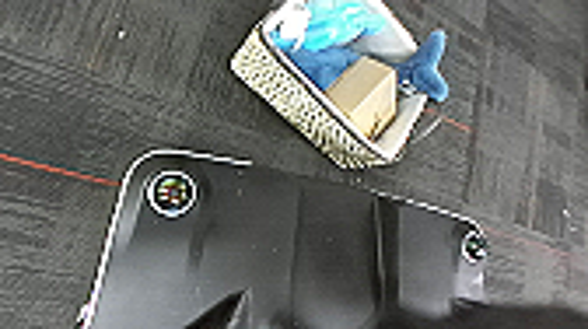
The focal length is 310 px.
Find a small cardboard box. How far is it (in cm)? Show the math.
Pixel: (362, 92)
Opposite edges: (347, 116), (391, 71)
Span in the image = √((391 - 347)² + (116 - 71)²) = 63 px
Real span ≈ 12.9 cm
Depth = focal length × real span / span in the image = 310 × 12.9 / 63 = 63.5 cm
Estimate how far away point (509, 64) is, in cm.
116.1
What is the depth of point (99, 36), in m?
0.603
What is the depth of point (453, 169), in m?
0.995
